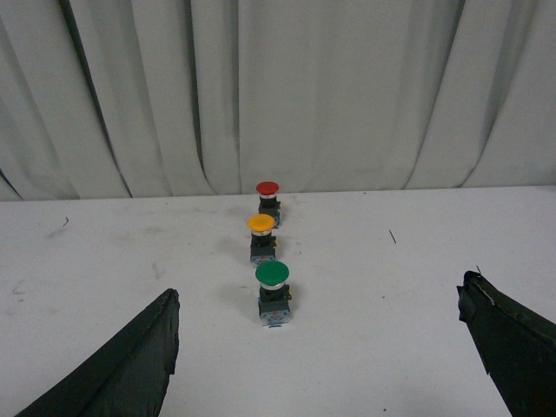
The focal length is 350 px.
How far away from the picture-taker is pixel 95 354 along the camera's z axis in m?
0.072

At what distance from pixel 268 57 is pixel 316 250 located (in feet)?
1.035

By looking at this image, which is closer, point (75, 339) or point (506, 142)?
point (75, 339)

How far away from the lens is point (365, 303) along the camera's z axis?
1.475 feet

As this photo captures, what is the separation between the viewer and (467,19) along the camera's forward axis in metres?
0.511

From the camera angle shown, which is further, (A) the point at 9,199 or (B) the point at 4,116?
(A) the point at 9,199

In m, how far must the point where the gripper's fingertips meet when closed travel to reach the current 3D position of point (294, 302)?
0.367

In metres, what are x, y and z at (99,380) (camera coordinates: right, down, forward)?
(-0.034, 0.032, 0.065)

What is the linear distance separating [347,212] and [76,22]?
1.740 feet

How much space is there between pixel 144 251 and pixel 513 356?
21.88 inches

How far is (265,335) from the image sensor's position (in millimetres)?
411

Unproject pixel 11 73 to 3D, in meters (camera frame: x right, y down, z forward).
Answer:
(-0.447, -0.234, 0.575)

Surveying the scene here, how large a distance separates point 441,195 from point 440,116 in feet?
0.537

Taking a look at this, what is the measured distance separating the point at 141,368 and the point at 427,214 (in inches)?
24.85

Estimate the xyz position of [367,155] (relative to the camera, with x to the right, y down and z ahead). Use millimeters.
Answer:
(168, -110, 656)

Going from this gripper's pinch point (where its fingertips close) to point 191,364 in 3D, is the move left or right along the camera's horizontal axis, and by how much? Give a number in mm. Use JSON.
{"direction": "left", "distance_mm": 104}

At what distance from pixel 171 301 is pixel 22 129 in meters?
0.722

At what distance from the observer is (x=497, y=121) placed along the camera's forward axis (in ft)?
1.984

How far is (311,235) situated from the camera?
0.584 metres

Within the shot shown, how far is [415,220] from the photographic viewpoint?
0.614 meters

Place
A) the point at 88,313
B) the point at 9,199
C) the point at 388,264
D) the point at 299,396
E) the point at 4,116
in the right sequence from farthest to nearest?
1. the point at 9,199
2. the point at 4,116
3. the point at 388,264
4. the point at 88,313
5. the point at 299,396

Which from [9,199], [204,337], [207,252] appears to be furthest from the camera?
[9,199]

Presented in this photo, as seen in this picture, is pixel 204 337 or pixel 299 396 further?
pixel 204 337

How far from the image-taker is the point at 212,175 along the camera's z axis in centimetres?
68.5

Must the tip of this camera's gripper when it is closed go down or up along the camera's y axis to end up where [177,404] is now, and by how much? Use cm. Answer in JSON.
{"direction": "down", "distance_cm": 17.0}

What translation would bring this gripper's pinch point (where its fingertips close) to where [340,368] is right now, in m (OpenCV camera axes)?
(0.058, 0.146, 0.270)

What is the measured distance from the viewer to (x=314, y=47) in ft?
1.780
